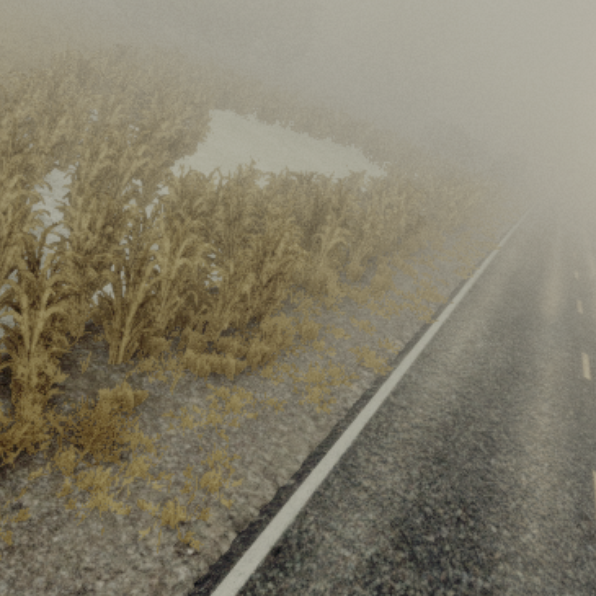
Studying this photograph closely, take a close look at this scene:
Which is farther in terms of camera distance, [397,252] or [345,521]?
[397,252]

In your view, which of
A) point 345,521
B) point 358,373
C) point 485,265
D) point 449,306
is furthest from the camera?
point 485,265

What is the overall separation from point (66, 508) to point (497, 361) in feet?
27.9

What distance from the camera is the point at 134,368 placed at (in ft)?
24.4

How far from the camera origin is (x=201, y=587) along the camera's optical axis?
5.15 meters

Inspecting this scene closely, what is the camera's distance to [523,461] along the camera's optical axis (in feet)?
26.6

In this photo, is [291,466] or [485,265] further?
[485,265]

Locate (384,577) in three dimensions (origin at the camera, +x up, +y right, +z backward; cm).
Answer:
(-275, 92, -562)

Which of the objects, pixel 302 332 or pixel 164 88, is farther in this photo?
pixel 164 88

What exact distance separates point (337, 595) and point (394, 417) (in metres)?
3.16

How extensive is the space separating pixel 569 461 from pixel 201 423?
598 centimetres

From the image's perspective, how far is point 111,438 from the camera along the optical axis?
19.5ft

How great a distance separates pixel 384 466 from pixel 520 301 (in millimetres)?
10552

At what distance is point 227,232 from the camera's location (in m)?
10.1

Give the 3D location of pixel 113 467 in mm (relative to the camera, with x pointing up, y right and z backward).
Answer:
(-1671, -1813, -6021)

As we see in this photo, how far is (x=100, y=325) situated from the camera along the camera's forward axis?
8.28 meters

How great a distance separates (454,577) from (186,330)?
15.6 ft

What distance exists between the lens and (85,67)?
16.9 metres

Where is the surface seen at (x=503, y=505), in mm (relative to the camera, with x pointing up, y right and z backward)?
(-2724, 2780, -7072)

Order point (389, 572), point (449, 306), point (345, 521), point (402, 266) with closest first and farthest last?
point (389, 572), point (345, 521), point (449, 306), point (402, 266)

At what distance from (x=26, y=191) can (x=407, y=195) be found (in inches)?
456

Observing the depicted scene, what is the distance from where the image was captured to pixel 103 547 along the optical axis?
528 cm
